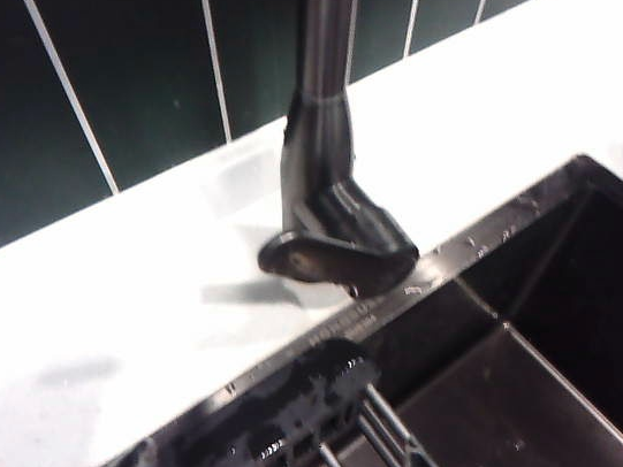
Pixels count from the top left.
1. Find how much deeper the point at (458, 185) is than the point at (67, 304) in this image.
approx. 2.9 inches
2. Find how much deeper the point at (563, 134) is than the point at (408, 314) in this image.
approx. 3.8 inches
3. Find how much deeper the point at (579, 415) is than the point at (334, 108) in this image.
approx. 9.8 inches
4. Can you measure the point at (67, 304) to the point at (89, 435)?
approx. 3.4 inches
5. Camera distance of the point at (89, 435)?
approx. 11.4 inches
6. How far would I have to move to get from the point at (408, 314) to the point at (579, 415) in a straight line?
approx. 10.9 inches
